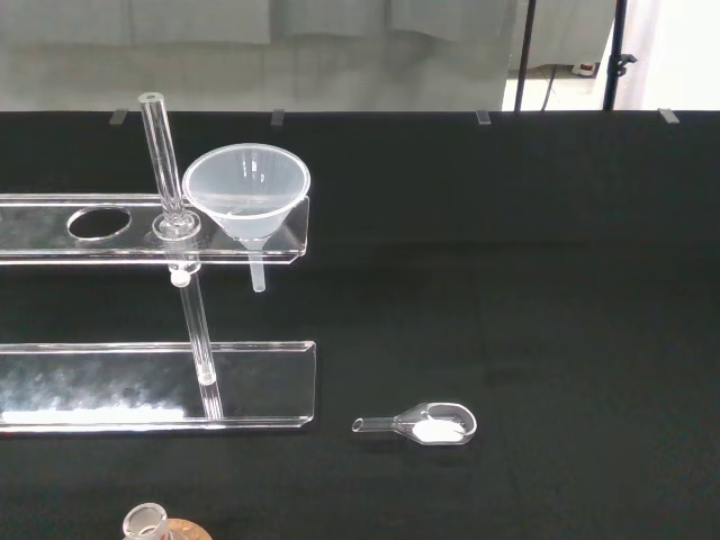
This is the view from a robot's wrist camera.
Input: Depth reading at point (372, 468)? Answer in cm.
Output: roughly 57.4 centimetres
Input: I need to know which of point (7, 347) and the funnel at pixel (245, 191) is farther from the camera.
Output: point (7, 347)
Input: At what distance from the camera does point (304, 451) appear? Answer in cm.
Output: roughly 58.5 centimetres
